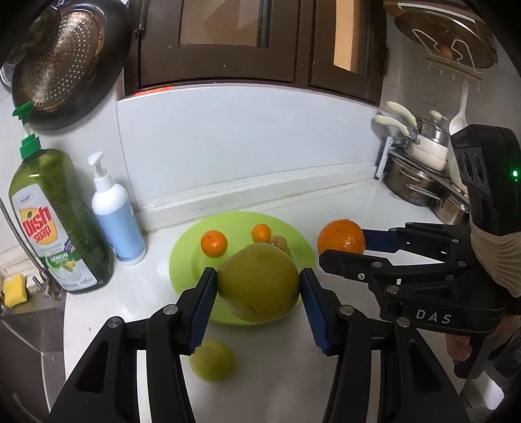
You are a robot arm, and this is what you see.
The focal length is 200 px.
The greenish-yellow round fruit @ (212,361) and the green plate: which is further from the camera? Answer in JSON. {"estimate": "green plate"}
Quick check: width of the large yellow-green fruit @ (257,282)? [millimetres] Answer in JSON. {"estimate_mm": 45}
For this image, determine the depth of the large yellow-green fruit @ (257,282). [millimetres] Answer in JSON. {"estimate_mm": 98}
